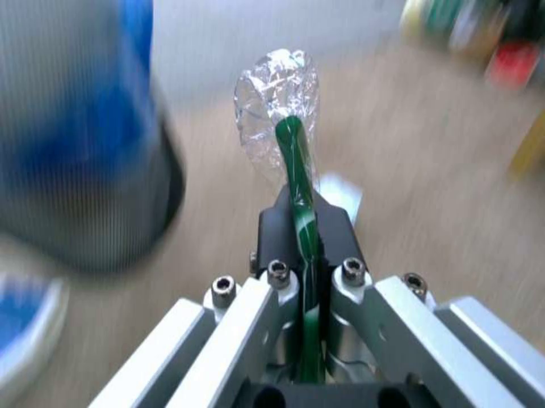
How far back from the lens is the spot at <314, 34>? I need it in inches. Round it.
37 inches
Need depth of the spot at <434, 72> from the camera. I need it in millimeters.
781 millimeters
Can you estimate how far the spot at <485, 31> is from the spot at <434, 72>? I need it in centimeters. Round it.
26 centimeters
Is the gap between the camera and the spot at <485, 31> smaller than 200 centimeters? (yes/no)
yes
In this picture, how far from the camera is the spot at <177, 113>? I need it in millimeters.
675 millimeters
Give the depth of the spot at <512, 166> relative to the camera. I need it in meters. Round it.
0.55 meters
